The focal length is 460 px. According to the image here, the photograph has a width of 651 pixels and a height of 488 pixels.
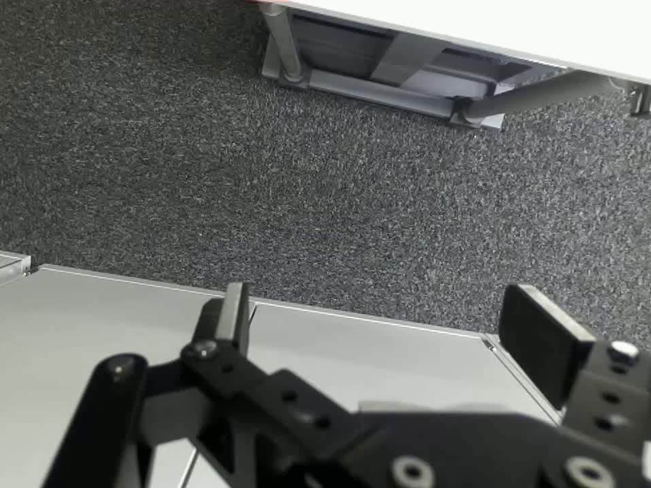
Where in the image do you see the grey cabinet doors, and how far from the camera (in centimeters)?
(362, 359), 102.2 centimeters

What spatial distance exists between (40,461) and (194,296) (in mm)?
686

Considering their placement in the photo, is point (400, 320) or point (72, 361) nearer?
point (72, 361)

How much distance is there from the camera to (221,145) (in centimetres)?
122.6

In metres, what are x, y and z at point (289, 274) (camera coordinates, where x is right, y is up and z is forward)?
(-0.104, -0.086, 1.295)

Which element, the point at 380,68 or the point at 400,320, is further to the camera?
the point at 400,320

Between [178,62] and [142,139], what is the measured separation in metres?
0.226

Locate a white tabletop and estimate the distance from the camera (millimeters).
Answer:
(531, 26), 505 millimeters

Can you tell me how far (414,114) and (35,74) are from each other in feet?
3.332

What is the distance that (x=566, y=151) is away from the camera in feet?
4.106

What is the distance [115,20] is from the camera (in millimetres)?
1162

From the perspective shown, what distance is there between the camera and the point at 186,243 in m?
1.273

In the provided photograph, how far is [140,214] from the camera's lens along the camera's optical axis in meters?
1.255

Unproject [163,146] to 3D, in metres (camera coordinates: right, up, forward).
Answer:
(-0.441, 0.265, 1.223)

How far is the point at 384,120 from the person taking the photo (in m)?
1.225

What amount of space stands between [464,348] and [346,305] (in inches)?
12.65

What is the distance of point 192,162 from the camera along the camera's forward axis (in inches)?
48.54

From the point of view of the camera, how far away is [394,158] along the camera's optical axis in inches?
48.96

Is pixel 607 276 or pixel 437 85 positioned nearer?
pixel 437 85
